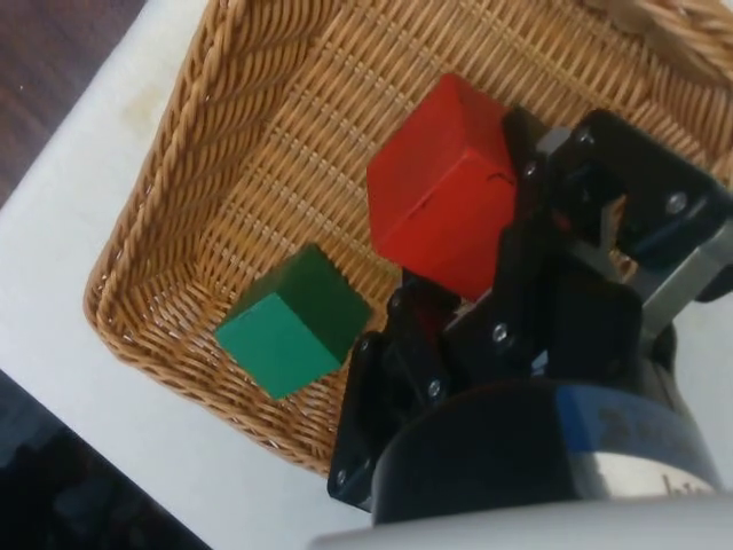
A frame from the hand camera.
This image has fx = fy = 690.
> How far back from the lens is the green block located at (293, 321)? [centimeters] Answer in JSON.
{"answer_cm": 32.5}
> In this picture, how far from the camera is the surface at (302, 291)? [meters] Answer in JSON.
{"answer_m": 0.335}
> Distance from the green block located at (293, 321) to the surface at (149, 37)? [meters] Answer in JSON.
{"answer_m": 0.156}
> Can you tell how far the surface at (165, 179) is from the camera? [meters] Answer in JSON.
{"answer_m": 0.307}
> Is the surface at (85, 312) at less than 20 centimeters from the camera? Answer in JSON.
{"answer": false}
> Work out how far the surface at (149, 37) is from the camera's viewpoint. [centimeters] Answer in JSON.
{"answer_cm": 34.2}
